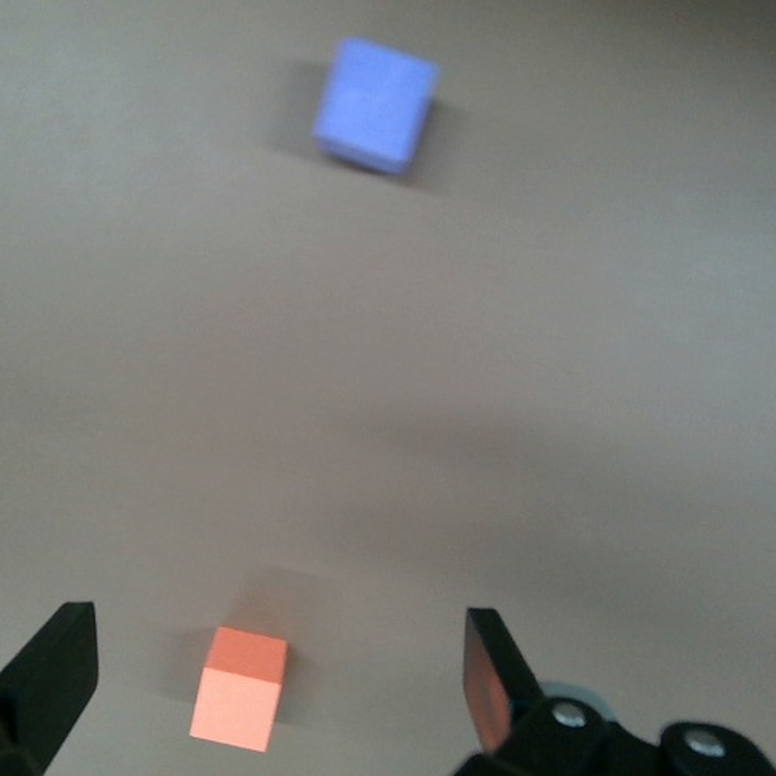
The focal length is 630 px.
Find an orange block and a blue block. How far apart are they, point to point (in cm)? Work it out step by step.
Orange block: at (243, 674), depth ≈ 48.3 cm
Blue block: at (379, 89), depth ≈ 38.9 cm
Gap in the image plane ≈ 42.0 cm
Depth gap = 48.3 − 38.9 = 9.4 cm
Distance = √(gap in the image plane² + depth gap²) = √(42.0² + 9.4²) = 43.0 cm
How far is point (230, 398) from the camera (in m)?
0.491
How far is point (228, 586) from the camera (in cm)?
52.6
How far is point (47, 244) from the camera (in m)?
0.469
